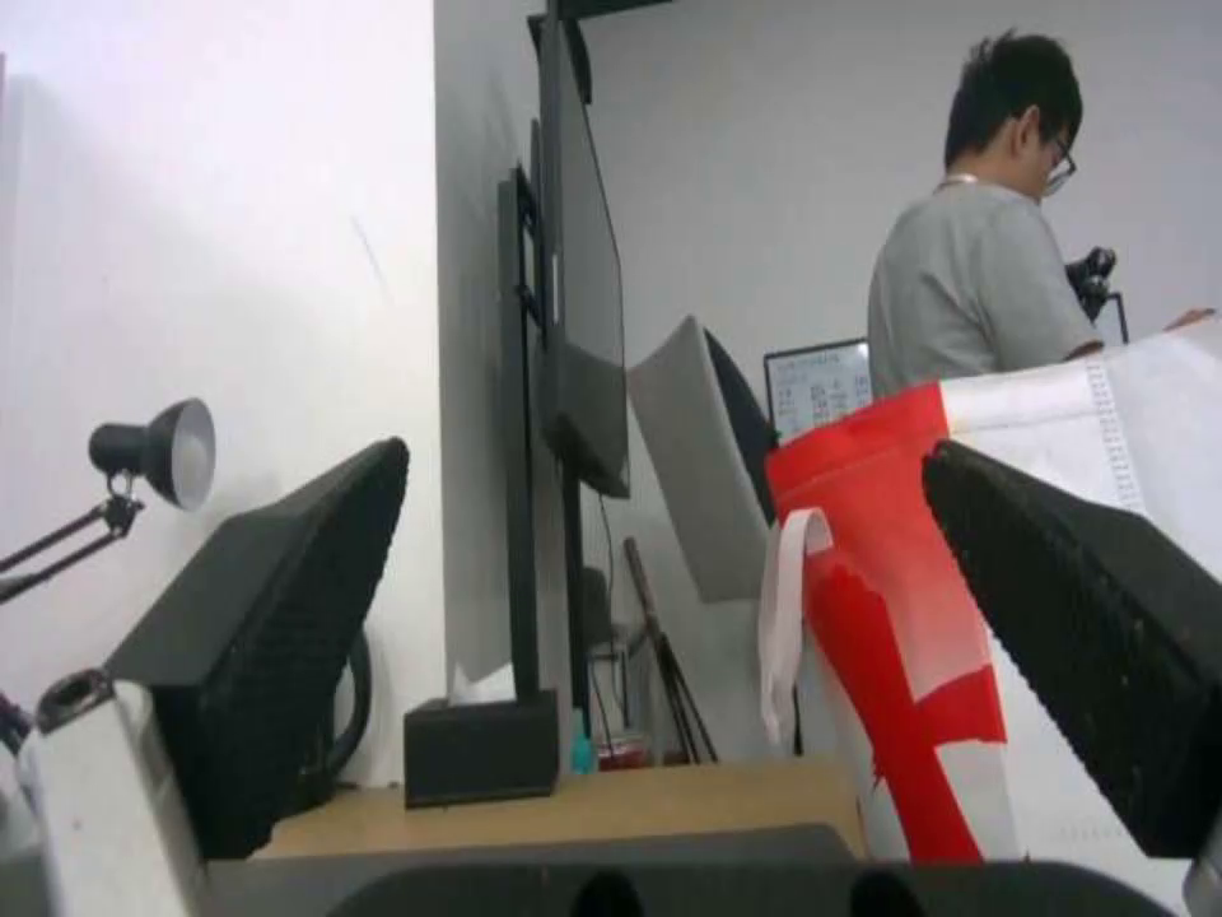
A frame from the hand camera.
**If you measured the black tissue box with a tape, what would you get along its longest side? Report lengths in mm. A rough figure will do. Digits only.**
210

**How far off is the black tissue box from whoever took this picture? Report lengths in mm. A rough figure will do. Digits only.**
832

